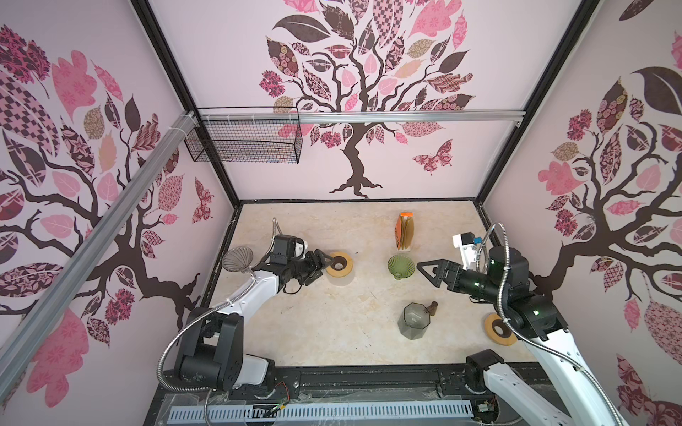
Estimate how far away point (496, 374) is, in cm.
62.1
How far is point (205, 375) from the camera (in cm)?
42.2
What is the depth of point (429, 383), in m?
0.76
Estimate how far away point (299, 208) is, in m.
1.21
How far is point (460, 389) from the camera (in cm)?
74.0
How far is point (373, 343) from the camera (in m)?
0.83
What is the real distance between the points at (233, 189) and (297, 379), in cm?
84.2
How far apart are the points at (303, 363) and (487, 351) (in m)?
0.53
